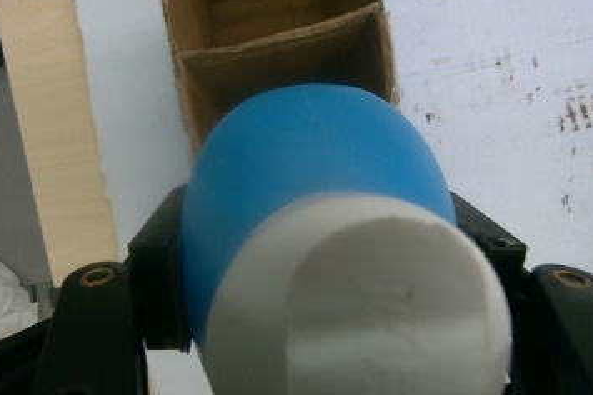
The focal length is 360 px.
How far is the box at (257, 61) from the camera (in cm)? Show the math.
Actual size ≈ 9.6 cm
Endpoints: (177, 76), (388, 38)
Apparent size = sqrt((388 - 177)^2 + (76 - 38)^2) = 214 px
Distance from the camera = focal length * actual size / apparent size = 360 * 9.6 / 214 = 16.1 cm
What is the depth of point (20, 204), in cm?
96.9
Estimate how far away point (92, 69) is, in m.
0.330
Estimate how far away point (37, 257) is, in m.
0.978
